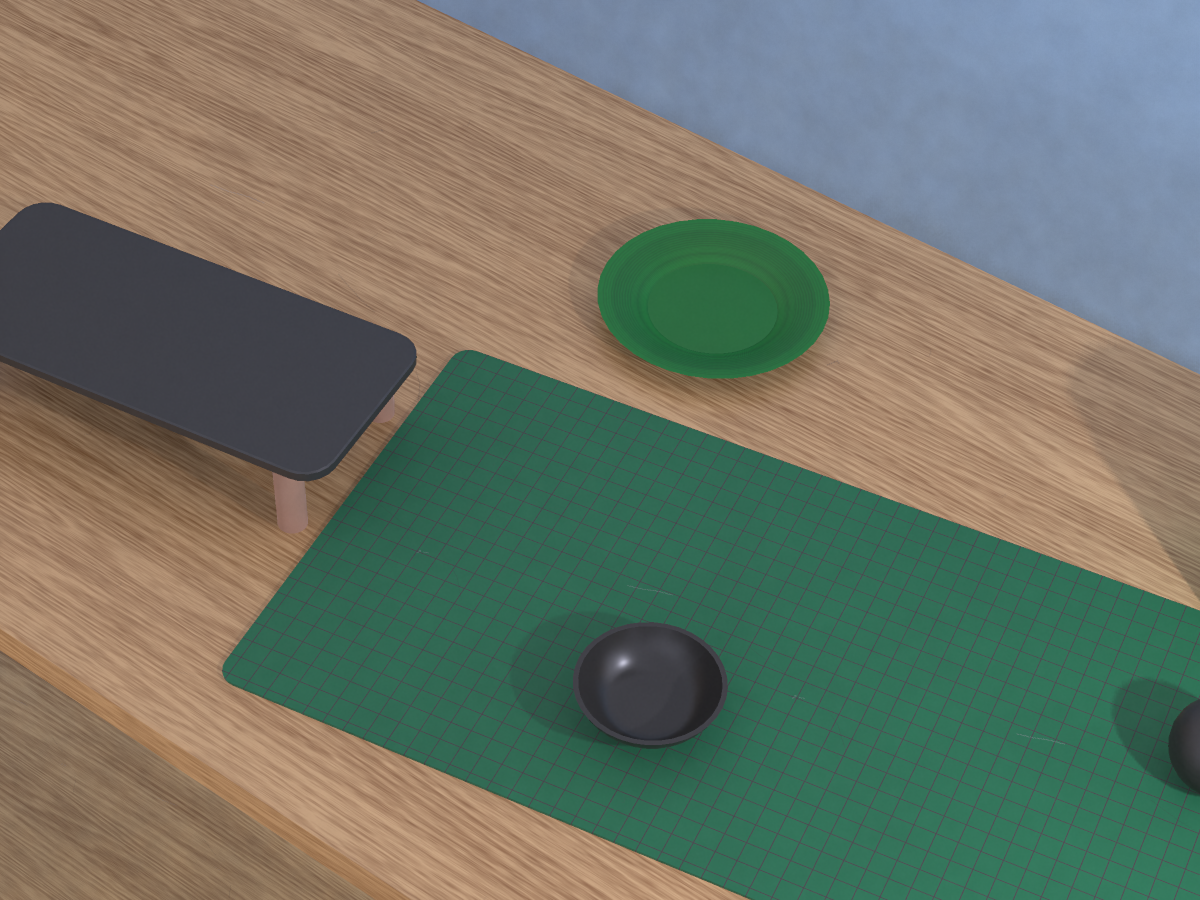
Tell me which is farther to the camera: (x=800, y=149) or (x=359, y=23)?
(x=800, y=149)

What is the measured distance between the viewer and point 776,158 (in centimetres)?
213.8

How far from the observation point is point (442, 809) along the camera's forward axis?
134.7 centimetres

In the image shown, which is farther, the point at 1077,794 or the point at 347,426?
the point at 347,426

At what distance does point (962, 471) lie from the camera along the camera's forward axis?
153.1cm

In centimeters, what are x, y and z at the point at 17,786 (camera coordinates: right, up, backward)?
(-52.1, -30.1, -220.7)

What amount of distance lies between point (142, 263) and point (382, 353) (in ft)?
0.57

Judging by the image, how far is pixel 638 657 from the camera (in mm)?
1408

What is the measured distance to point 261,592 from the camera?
57.05 inches

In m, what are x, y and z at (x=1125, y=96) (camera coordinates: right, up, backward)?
(0.398, 0.268, -1.868)

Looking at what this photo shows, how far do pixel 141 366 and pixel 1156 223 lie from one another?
0.84 metres

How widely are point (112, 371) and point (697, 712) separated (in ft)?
1.34

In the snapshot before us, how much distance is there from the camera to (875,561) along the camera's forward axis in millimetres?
1476

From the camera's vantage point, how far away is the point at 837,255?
1.67m

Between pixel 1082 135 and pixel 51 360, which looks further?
pixel 1082 135

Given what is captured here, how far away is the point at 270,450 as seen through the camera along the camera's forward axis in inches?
56.73

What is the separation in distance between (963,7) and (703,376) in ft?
1.66
